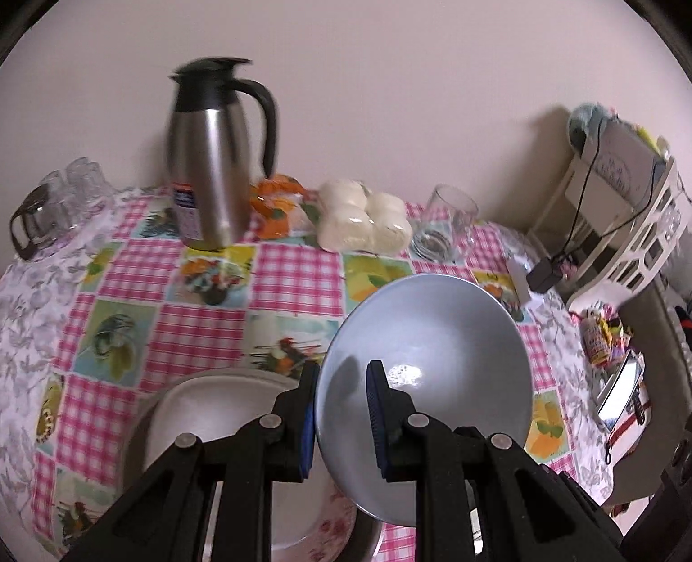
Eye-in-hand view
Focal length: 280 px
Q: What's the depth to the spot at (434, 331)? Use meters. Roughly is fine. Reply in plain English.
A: 0.15 meters or so.
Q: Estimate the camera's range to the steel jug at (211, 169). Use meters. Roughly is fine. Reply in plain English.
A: Close to 0.30 meters.
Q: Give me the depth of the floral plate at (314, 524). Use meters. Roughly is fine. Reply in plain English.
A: Around 0.16 meters.
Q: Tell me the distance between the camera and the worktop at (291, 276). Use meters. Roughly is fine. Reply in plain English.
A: Maybe 0.38 meters.
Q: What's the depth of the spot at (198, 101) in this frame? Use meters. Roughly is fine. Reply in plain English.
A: 0.24 meters from the camera.
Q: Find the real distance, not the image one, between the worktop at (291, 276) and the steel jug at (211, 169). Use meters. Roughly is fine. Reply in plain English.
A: It's about 0.18 meters.
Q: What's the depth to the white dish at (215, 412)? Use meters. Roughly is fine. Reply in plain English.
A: The camera is 0.21 meters from the white dish at (215, 412).
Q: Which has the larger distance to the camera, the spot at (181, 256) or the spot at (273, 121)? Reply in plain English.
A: I'd go with the spot at (181, 256).
